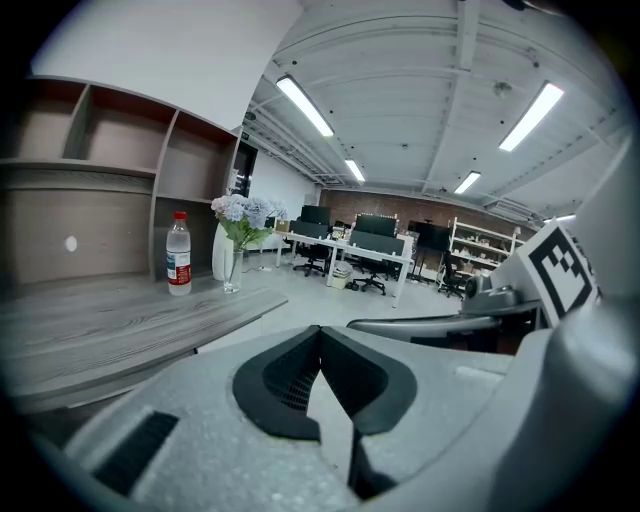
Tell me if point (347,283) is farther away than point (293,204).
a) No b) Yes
a)
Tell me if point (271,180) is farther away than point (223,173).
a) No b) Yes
b)
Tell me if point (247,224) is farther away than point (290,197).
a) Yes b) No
b)
